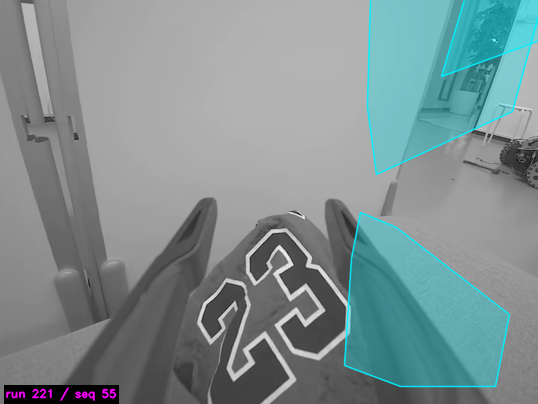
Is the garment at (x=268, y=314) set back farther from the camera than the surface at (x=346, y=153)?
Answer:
Nope
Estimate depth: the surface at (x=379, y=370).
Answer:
2.6 in
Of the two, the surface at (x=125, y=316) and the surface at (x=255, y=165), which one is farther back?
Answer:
The surface at (x=255, y=165)
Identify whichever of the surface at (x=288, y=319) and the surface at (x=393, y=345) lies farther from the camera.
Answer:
The surface at (x=288, y=319)
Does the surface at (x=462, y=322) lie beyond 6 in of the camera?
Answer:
Yep
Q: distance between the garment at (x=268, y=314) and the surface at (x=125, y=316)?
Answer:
4.8 in
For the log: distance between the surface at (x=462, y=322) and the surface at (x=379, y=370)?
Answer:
12.3 in
